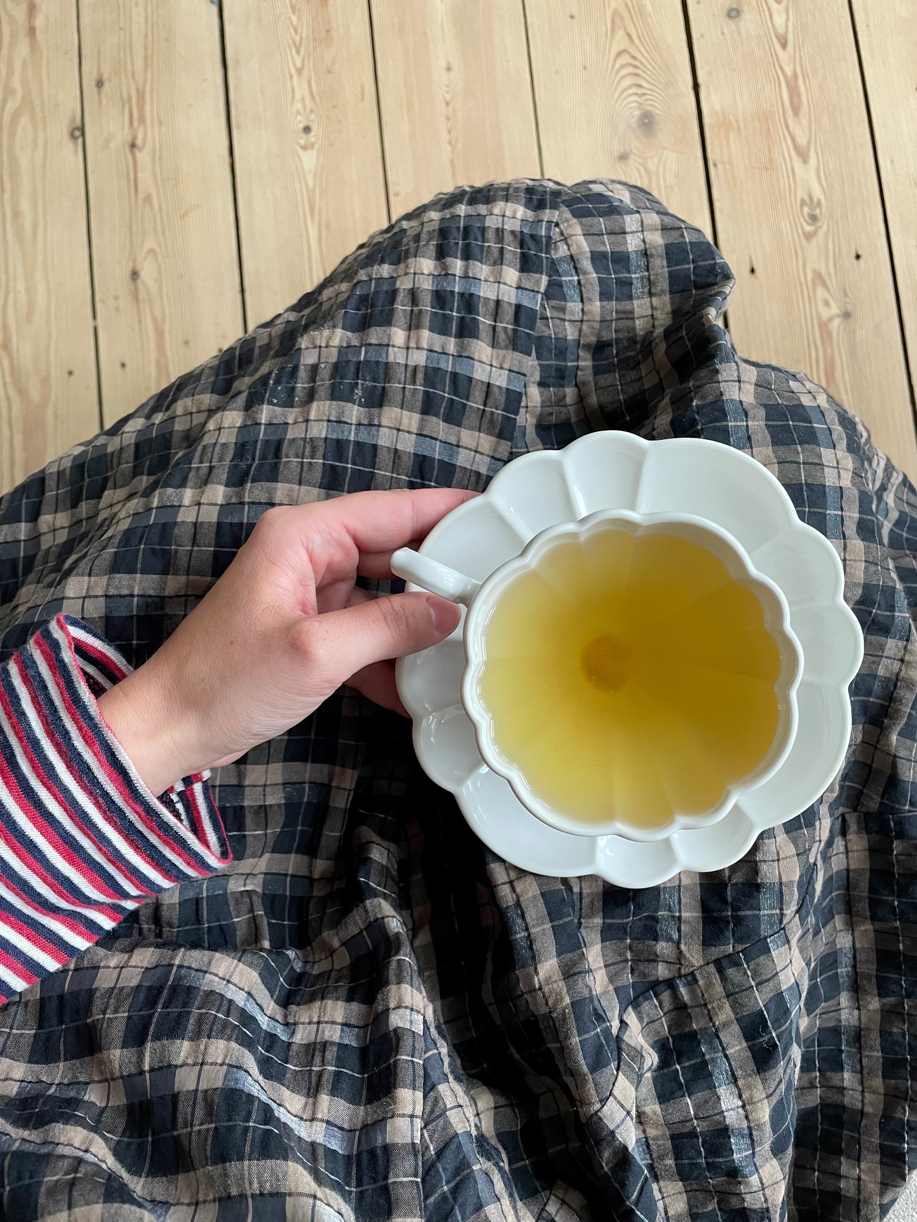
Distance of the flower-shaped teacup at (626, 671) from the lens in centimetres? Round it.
38 centimetres
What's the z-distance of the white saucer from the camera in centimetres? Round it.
39 centimetres
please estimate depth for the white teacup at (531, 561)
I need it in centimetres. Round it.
36 centimetres
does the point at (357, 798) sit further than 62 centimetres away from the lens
nope
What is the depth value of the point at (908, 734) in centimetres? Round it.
44 centimetres
